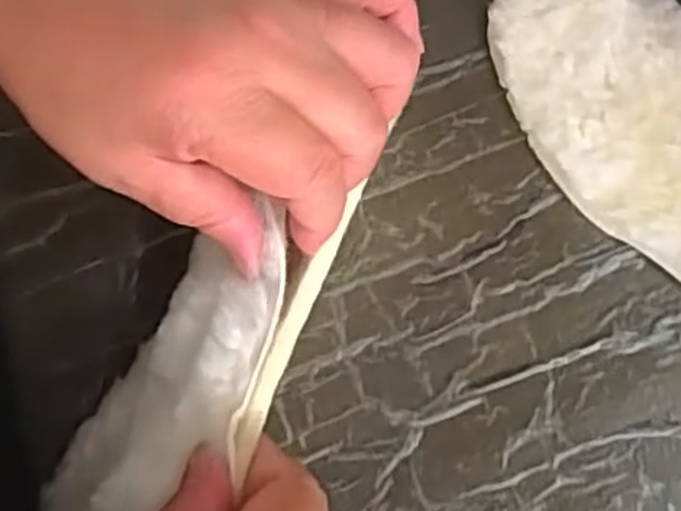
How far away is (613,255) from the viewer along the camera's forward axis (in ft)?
1.057

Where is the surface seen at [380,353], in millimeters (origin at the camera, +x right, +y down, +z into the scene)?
(17, 36, 328)

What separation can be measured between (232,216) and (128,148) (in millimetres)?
41

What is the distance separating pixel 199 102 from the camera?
0.221 metres

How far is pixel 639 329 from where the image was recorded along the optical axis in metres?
0.315

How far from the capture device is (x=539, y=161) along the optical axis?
333 millimetres

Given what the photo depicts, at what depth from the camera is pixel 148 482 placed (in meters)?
0.274

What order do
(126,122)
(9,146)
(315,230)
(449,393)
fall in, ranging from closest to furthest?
1. (126,122)
2. (315,230)
3. (449,393)
4. (9,146)

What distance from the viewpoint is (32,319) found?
0.348 meters

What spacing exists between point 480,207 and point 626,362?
8.2 centimetres

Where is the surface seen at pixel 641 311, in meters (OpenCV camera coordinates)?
(0.116, 0.022, 0.317)

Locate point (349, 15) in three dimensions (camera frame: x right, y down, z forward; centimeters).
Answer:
(0.3, -7.4, 25.0)

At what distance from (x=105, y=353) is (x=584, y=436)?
7.22 inches

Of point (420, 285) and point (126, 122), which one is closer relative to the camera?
point (126, 122)

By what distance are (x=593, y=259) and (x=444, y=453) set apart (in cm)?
9.3

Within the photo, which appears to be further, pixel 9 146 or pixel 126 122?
pixel 9 146

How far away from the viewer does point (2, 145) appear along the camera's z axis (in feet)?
1.212

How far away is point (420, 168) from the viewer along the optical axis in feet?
1.124

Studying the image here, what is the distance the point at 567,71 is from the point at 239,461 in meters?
0.193

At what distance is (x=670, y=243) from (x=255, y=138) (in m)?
0.169

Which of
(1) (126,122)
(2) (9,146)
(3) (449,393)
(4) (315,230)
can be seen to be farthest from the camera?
(2) (9,146)

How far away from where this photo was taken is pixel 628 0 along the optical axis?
0.329m

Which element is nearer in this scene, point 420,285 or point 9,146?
point 420,285
